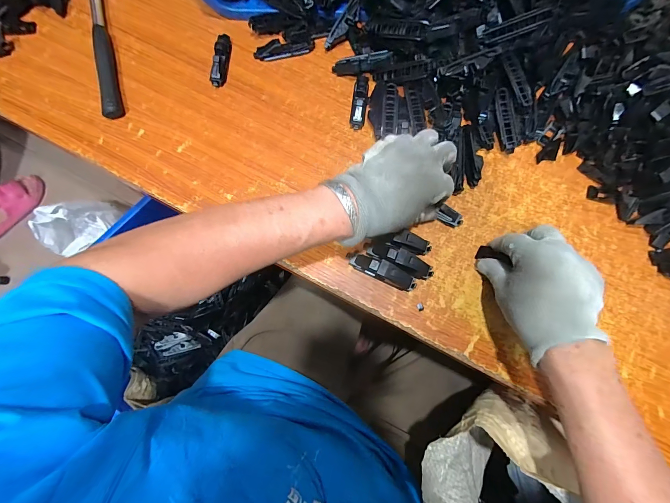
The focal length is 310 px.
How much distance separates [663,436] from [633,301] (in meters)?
0.140

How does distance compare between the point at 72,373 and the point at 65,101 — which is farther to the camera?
the point at 65,101

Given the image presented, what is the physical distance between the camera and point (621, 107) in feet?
1.245

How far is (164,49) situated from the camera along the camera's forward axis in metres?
0.438

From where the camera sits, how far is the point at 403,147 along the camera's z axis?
30.7 cm

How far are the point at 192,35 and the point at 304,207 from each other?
0.354 meters

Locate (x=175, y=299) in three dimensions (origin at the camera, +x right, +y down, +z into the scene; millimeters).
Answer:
(-133, 40, 261)

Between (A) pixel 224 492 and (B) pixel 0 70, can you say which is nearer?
(A) pixel 224 492

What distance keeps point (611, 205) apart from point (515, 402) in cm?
26.8

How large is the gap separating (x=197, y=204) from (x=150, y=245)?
143 mm

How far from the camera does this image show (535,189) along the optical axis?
0.390m

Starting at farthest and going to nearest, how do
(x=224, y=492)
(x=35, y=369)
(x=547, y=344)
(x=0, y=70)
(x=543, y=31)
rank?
(x=0, y=70), (x=543, y=31), (x=547, y=344), (x=224, y=492), (x=35, y=369)

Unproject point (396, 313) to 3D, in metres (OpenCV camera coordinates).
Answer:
(0.069, 0.070, 0.350)

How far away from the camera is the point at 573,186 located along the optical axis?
39.2 centimetres

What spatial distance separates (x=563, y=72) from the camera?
39.5 cm

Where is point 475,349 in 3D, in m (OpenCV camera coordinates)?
(0.154, 0.108, 0.342)

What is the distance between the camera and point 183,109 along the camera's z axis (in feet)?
1.336

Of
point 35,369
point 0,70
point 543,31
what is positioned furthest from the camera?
point 0,70

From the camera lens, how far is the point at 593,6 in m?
0.424

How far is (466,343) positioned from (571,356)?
10.2 cm

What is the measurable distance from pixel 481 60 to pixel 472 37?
2.42 inches

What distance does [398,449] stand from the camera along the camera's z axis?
41.4 centimetres
